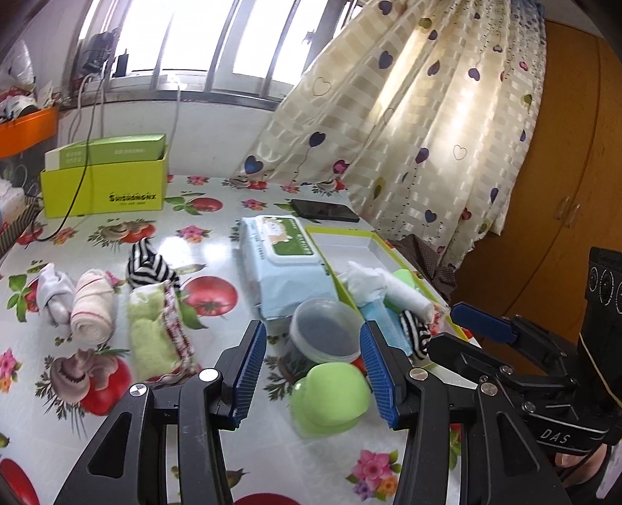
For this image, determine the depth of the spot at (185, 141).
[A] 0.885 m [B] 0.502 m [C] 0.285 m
B
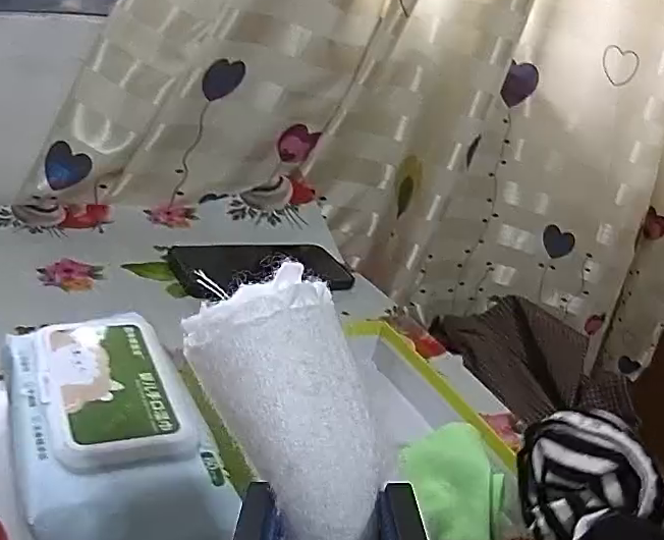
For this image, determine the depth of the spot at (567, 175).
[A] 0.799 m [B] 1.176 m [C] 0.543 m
A
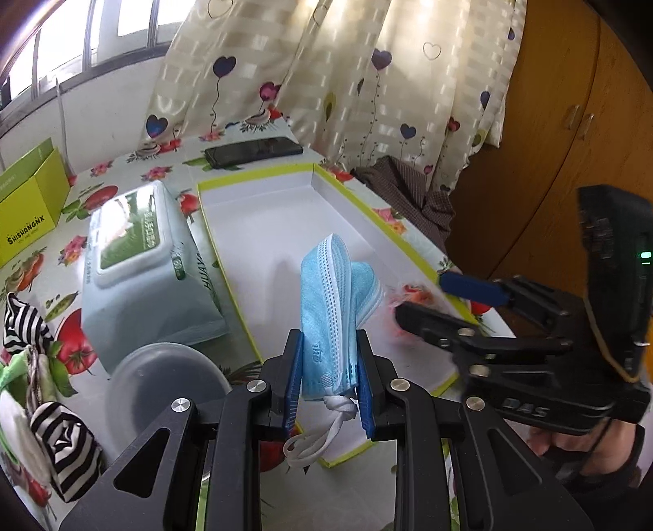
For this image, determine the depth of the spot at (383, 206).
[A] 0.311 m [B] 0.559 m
A
